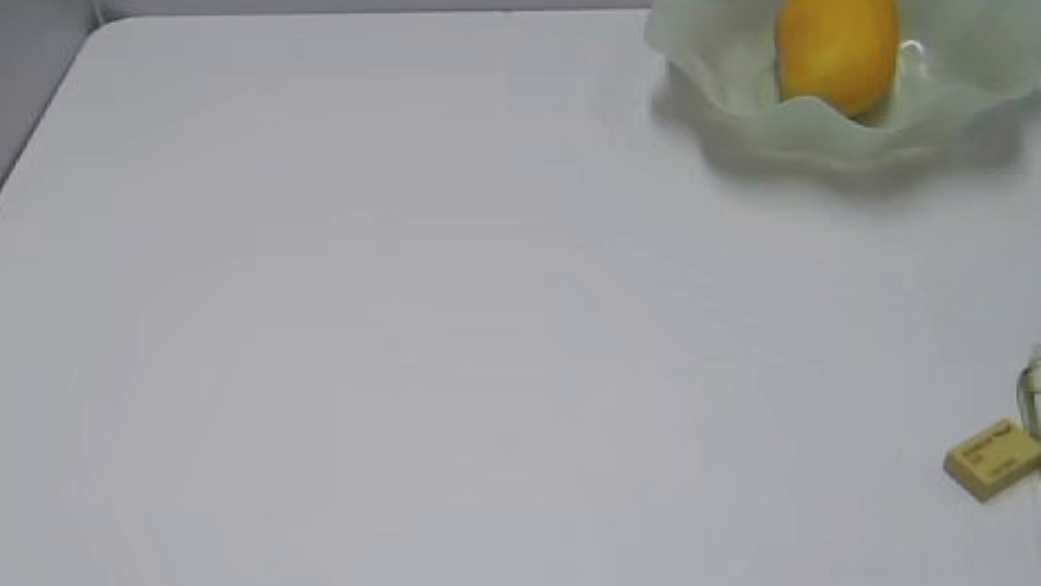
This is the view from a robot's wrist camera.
[request] Viewed in portrait after a clockwise quarter-turn, does the eraser lie toward the top or bottom?
[reply] bottom
[request] Suppose the eraser gets bumped leftward in the photo. Does that move it toward the centre?
[reply] yes
